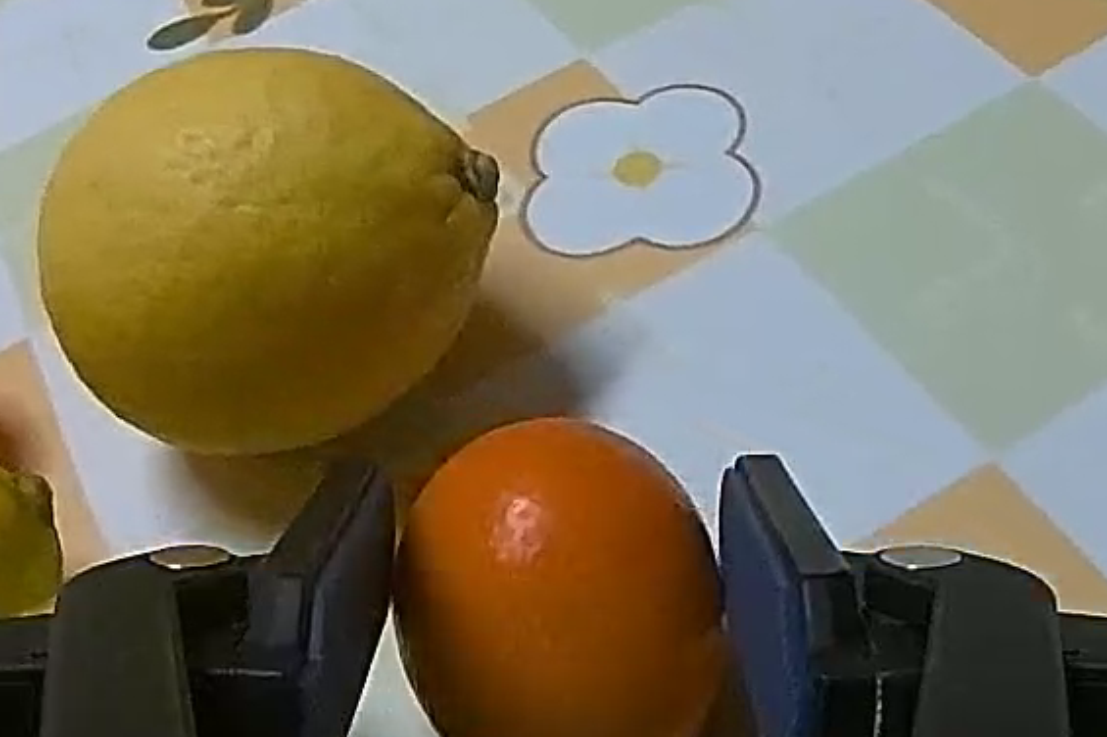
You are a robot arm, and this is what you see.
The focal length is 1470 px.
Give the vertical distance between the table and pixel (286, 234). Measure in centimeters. 5 centimeters
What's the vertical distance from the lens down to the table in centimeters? 17 centimeters
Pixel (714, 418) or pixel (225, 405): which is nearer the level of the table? pixel (714, 418)
